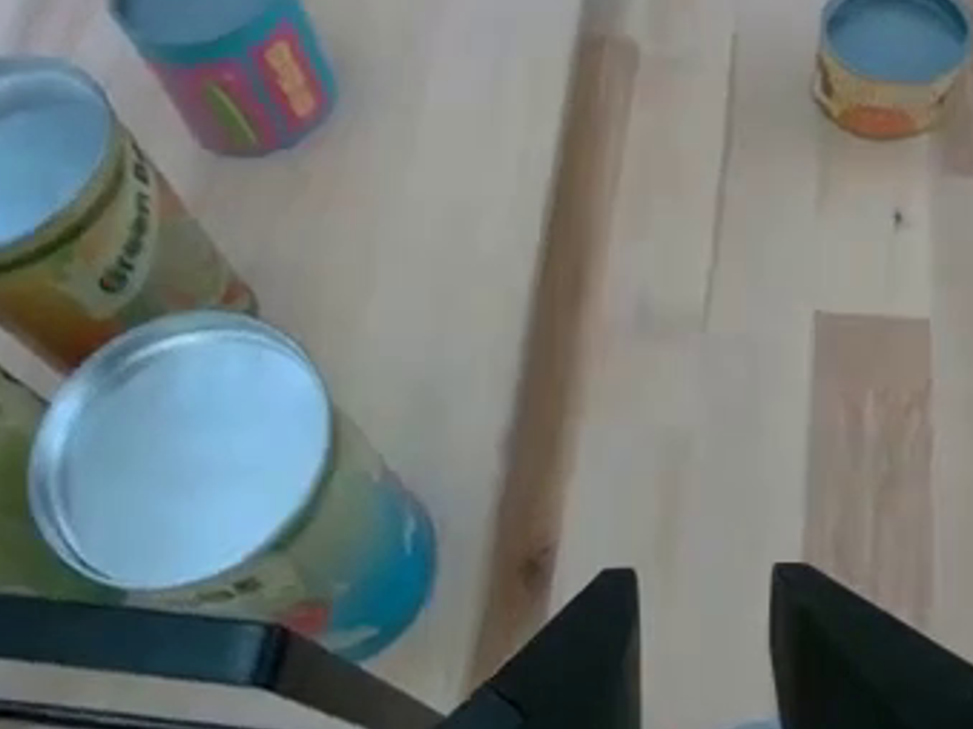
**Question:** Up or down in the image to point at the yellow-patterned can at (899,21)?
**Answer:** up

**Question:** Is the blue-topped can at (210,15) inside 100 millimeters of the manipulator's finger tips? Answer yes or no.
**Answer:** no

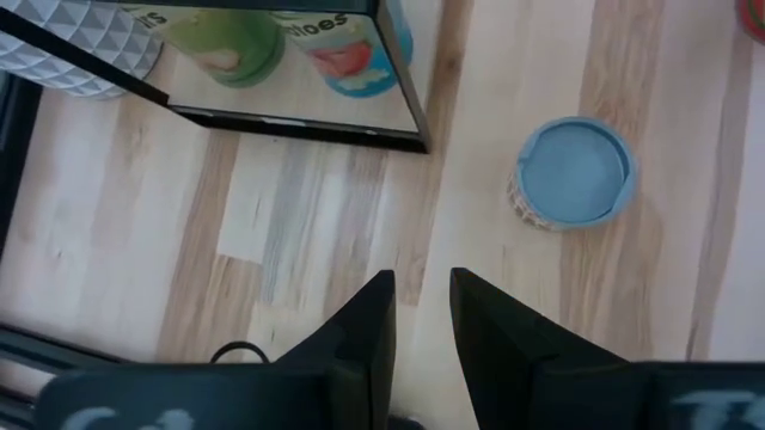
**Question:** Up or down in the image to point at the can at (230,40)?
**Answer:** up

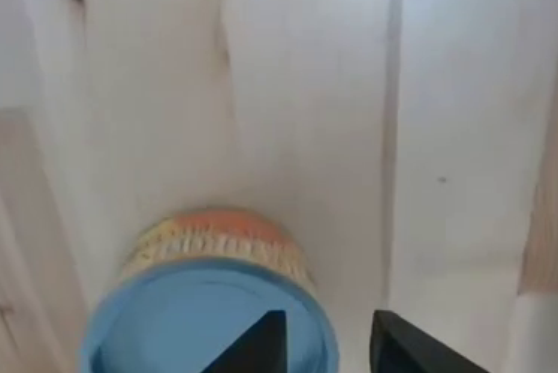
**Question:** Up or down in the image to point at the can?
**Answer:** up

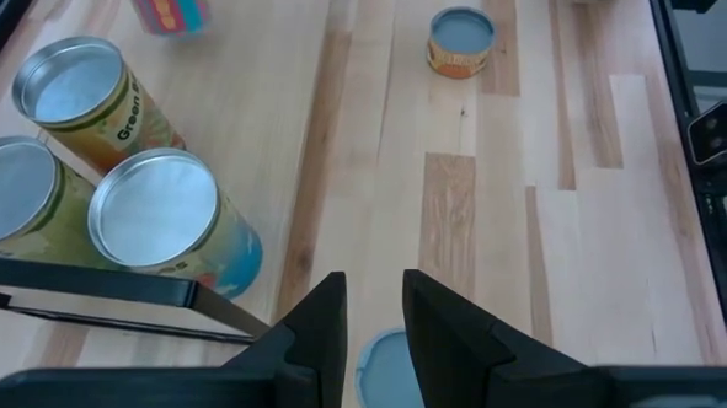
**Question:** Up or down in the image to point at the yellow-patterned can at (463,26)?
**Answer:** up

